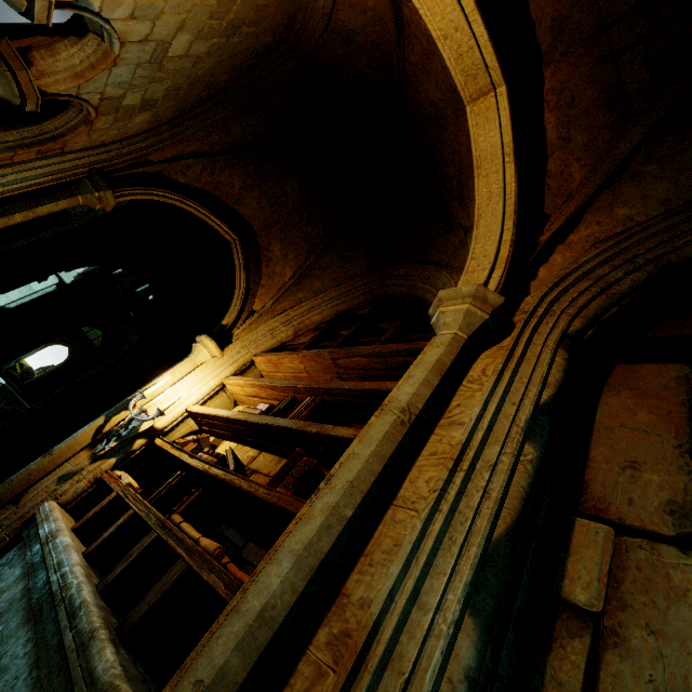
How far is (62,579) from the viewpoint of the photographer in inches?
88.0

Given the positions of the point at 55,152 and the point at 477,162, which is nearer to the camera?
the point at 477,162

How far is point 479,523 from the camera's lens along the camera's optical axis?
4.39 ft

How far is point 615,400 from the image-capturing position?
2125 millimetres

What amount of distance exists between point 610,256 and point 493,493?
2.10 m

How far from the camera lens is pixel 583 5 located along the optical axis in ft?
8.82

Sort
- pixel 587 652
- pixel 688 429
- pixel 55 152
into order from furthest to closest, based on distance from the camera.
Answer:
pixel 55 152, pixel 688 429, pixel 587 652

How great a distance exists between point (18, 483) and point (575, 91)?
21.0ft

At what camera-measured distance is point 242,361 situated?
16.5 feet

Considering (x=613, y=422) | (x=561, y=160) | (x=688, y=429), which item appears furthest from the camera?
(x=561, y=160)

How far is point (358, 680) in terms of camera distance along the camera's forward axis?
984mm

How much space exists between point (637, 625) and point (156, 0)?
4362mm

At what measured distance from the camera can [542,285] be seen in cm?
247

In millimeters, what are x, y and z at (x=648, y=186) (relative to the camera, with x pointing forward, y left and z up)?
(2705, -2363, 1247)

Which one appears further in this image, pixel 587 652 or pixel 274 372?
pixel 274 372

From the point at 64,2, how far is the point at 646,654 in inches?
168

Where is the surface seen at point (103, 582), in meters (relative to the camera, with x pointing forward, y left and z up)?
(2.25, 1.58, -1.53)

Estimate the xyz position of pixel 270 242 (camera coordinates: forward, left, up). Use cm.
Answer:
(582, 126, 174)

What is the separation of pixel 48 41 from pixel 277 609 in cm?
410

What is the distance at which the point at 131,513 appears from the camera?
284 cm

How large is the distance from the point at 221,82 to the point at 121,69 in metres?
1.34

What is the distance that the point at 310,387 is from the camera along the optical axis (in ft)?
11.0

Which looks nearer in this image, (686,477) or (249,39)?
(686,477)
